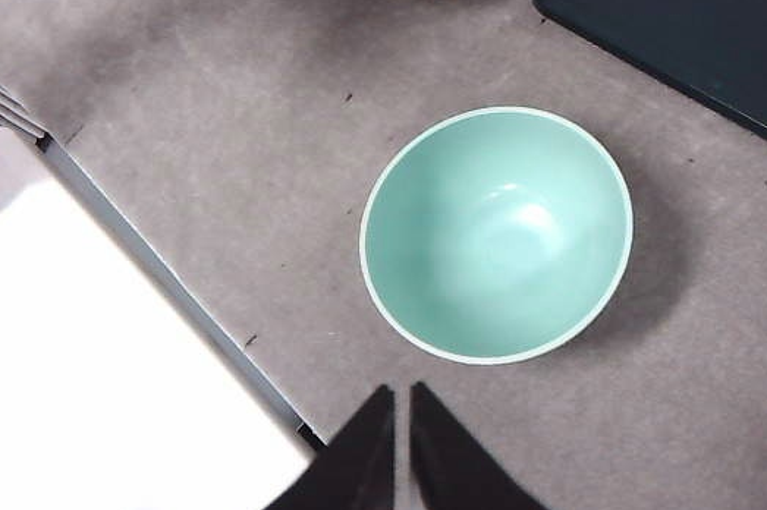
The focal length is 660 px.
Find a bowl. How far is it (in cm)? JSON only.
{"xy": [496, 242], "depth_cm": 34.5}
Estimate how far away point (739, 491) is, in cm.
27.3
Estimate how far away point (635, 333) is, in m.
0.31
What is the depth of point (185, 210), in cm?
41.8
